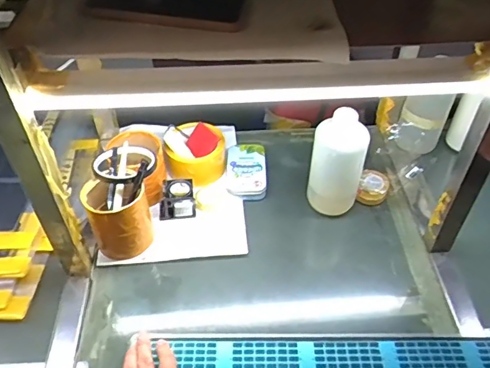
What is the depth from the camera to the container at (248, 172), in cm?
76.7
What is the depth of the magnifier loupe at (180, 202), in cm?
70.5
